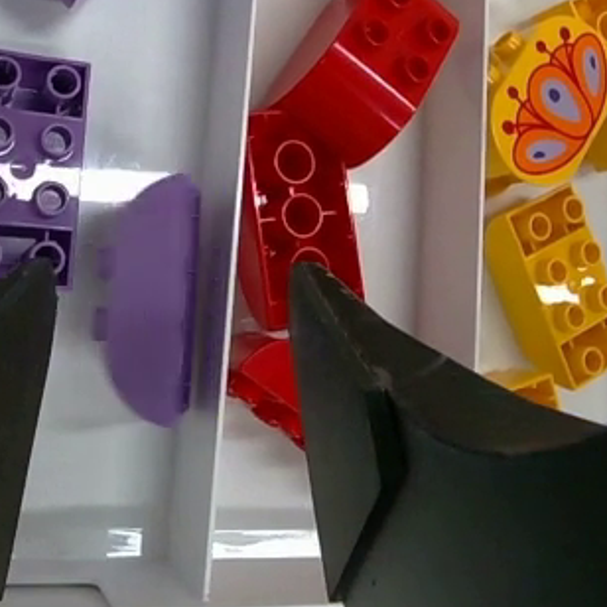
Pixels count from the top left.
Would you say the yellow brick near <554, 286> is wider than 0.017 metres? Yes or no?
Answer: Yes
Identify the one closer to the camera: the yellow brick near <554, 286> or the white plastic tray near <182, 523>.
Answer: The white plastic tray, it seems.
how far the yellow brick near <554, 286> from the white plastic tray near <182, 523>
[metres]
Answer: It comes to 0.143 metres.
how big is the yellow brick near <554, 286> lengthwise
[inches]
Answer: Roughly 2.5 inches at its longest.
